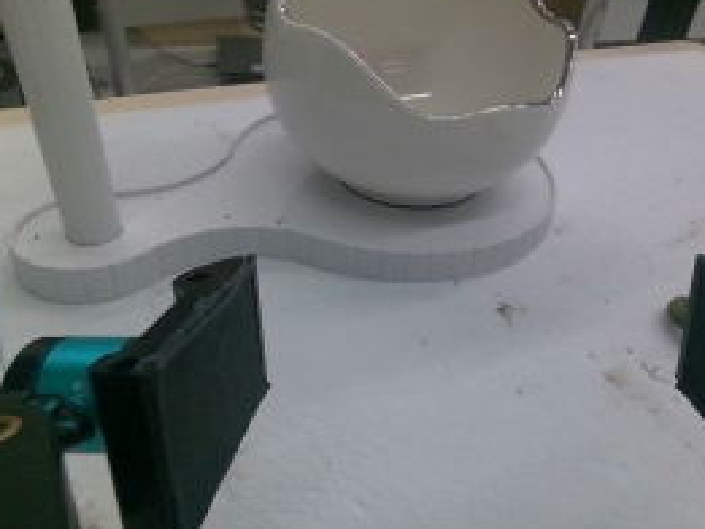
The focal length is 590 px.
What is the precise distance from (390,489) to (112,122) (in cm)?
28.1

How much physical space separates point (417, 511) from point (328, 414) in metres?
0.043

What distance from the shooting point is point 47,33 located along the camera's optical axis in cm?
19.7

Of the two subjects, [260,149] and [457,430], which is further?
[260,149]

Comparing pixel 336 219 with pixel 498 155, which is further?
pixel 336 219

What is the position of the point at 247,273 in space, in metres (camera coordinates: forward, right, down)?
(0.097, -0.016, 0.002)

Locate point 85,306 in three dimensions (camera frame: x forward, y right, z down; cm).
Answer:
(22.9, -9.8, 1.6)

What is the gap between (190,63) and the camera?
7.496 feet

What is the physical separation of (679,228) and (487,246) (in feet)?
0.408

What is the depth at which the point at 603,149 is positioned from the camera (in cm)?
37.0

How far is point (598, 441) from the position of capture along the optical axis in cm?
18.4

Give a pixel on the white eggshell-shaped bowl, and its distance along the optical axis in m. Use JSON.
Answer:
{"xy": [417, 76], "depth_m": 0.275}

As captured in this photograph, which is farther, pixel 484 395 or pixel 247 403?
pixel 484 395

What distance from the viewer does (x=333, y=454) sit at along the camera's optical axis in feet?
0.584

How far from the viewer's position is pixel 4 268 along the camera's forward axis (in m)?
0.244

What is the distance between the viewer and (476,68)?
27.9 cm

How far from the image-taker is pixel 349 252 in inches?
9.70

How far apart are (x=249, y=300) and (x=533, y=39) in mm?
231
